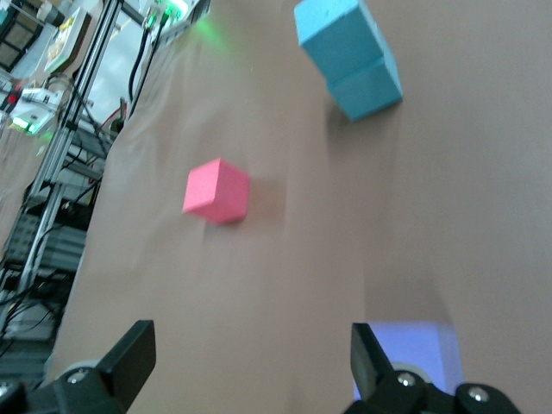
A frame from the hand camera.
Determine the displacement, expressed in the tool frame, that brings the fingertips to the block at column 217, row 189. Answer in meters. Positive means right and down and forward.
-0.059, -0.055, 0.243

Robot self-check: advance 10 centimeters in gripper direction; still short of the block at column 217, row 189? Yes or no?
Yes.

